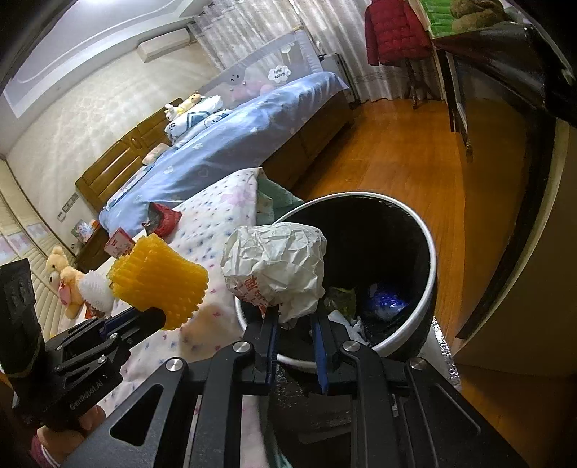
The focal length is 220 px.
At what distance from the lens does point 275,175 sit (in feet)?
3.35

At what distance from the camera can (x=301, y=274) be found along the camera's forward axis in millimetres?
93

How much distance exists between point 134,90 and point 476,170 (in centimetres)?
322.4

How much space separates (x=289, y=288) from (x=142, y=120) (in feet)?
9.85

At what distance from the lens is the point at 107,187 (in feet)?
5.70

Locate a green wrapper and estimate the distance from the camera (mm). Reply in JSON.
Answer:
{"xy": [341, 297], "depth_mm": 337}

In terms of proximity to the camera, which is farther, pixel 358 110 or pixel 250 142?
pixel 358 110

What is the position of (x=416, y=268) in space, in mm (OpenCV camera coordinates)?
(139, 23, 221)

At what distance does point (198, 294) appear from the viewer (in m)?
0.16

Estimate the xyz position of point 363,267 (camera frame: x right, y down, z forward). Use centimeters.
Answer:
(10.2, 2.9, 30.8)

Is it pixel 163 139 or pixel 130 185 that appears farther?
pixel 163 139

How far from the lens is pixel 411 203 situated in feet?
2.67

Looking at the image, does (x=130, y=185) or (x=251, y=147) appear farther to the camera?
(x=130, y=185)

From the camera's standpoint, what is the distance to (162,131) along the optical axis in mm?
2111

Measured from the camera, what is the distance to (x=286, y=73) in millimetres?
1477

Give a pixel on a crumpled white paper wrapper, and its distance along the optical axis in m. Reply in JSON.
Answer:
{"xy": [276, 270], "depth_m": 0.091}

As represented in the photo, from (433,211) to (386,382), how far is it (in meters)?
0.88

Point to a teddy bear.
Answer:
(67, 284)

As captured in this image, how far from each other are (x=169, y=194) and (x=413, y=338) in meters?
0.75

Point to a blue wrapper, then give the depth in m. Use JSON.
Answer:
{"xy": [388, 301], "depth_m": 0.274}

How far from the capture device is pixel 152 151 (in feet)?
6.59
